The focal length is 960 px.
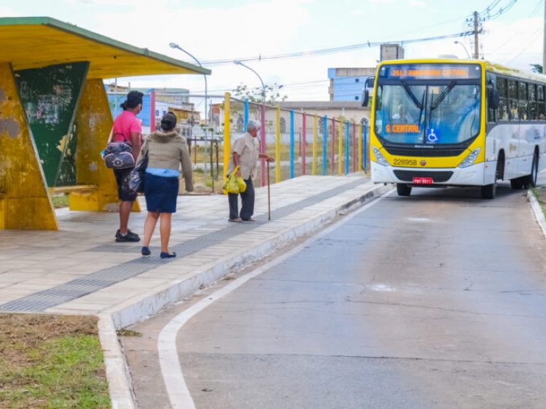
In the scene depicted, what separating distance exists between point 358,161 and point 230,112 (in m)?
21.9

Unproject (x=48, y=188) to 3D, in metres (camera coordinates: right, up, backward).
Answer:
(-3.35, 0.24, -14.22)

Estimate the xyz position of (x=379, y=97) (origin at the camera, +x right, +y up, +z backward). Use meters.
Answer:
(2.53, 2.54, -22.66)

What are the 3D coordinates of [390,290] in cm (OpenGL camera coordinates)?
(123, -90, -997)

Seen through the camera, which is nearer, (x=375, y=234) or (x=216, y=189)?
(x=375, y=234)

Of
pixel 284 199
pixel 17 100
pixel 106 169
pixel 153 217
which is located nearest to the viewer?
pixel 153 217

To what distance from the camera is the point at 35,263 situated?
10.8 m

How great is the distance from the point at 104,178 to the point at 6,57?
401cm

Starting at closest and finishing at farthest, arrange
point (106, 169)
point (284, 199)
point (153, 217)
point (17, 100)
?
point (153, 217), point (17, 100), point (106, 169), point (284, 199)

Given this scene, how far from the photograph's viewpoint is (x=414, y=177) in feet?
73.3

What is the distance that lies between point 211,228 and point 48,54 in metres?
3.56

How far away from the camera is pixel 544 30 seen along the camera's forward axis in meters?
37.0

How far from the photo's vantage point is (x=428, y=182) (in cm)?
2215

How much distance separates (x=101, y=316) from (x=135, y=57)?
7641 millimetres

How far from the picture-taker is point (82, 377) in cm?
572

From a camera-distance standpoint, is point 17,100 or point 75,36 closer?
point 75,36

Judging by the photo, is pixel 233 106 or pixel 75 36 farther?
pixel 233 106

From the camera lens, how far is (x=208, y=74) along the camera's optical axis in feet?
52.1

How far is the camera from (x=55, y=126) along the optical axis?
15358 millimetres

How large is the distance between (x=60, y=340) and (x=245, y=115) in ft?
57.1

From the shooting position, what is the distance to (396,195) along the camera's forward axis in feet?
80.0

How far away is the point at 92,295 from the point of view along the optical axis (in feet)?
28.2

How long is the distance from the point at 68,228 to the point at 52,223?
0.41 metres
